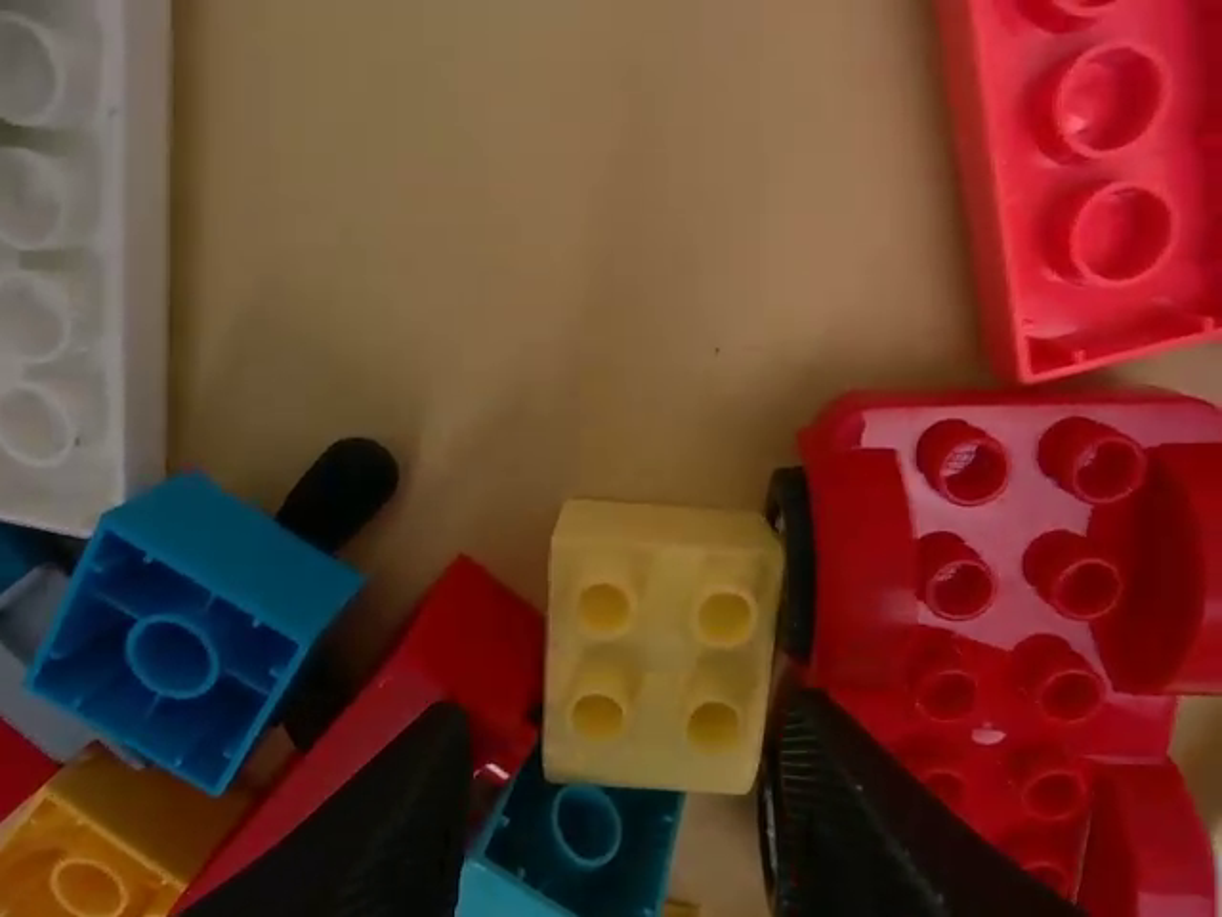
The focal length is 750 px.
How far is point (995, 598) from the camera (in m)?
0.10
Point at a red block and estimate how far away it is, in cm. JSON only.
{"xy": [1083, 100], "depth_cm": 9.3}
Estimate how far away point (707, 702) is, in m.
0.10
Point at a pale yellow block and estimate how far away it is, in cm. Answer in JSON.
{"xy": [663, 597], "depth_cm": 10.4}
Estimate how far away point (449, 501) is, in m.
0.12
